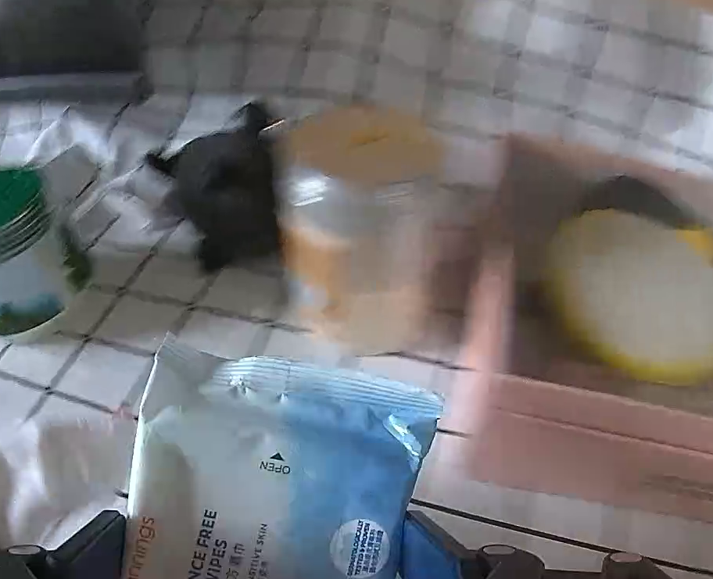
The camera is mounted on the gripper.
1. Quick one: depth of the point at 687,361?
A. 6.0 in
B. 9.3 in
B
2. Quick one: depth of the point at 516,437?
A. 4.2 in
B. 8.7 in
B
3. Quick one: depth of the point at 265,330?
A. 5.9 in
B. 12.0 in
B
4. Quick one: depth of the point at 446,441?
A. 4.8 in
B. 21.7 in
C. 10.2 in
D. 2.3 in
C
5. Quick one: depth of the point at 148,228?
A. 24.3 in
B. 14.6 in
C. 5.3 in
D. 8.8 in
B
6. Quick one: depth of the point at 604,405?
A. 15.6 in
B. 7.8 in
B
